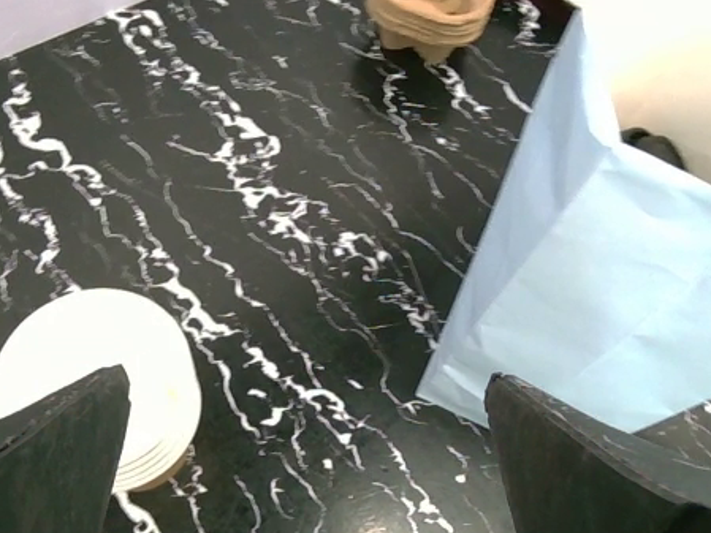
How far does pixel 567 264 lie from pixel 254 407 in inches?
9.62

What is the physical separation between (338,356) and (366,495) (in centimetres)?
9.9

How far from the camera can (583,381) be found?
0.317 meters

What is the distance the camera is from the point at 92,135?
50.4 cm

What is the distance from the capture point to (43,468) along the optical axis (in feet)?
0.316

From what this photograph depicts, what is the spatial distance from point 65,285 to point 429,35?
36.1 cm

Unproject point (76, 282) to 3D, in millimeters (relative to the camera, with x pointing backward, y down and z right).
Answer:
(-440, 11, -204)

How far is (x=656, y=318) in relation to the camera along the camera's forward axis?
0.253 meters

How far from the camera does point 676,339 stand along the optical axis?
10.17 inches

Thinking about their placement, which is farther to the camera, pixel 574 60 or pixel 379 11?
pixel 379 11

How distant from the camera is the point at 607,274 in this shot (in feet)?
0.806

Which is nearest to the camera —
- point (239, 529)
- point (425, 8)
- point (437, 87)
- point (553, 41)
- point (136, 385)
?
point (136, 385)

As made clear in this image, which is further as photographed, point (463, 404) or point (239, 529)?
point (463, 404)

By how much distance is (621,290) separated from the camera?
0.817 ft

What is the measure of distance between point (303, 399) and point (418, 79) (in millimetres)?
323

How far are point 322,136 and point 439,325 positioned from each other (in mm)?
193

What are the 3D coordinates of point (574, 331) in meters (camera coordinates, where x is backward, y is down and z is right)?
(-0.285, 0.030, 0.099)

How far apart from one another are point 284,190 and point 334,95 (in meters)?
0.113

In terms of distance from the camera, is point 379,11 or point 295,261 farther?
point 379,11

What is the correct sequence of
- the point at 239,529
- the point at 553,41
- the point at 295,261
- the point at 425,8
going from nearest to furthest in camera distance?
the point at 239,529 < the point at 295,261 < the point at 425,8 < the point at 553,41

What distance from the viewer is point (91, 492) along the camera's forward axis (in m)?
0.117

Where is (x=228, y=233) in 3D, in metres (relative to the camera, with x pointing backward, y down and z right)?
(-0.478, -0.025, -0.099)

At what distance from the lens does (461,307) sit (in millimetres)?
366
